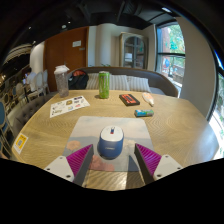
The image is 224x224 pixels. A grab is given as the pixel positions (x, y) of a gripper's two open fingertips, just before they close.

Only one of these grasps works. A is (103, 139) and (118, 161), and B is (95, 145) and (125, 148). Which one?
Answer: B

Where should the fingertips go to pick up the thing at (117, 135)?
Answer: [[96, 140], [126, 144]]

